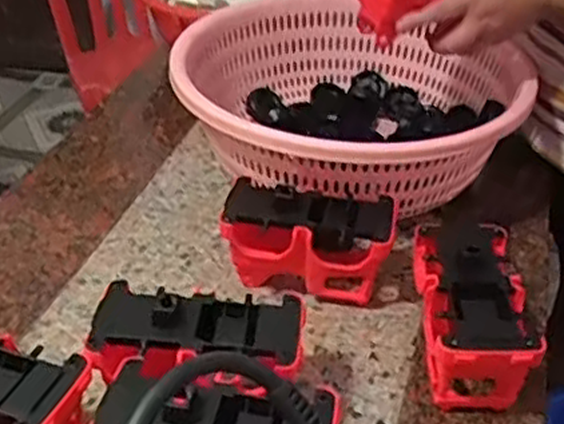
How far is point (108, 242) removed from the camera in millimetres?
797

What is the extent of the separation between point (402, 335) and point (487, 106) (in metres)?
0.322

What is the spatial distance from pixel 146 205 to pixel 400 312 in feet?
1.012

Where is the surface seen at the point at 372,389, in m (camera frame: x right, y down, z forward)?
(0.075, 0.148, 0.635)

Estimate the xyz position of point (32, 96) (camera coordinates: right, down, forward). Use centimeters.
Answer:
(-81.6, -37.7, 256.0)

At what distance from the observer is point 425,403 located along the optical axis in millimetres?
626

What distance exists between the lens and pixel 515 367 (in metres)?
0.564

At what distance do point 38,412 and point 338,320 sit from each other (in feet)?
0.949

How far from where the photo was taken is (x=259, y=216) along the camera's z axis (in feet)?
2.250

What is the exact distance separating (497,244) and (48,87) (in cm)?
217.2

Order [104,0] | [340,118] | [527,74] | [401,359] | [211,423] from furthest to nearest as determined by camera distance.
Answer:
[104,0], [340,118], [527,74], [401,359], [211,423]

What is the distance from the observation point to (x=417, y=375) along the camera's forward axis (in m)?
0.652

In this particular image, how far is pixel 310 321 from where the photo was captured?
2.322 ft

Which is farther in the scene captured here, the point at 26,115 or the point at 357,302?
the point at 26,115

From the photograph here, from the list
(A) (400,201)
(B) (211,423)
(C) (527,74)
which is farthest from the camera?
(C) (527,74)

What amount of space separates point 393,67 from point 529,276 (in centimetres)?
37.8

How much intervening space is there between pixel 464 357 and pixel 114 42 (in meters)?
1.715

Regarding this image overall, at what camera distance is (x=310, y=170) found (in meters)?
0.733

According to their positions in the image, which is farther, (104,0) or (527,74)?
(104,0)

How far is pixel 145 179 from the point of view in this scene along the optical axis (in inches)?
35.06

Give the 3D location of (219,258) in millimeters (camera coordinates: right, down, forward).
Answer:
(-62, 47, 769)

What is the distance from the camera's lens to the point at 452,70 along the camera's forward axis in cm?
96.4

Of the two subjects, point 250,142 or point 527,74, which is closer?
point 250,142
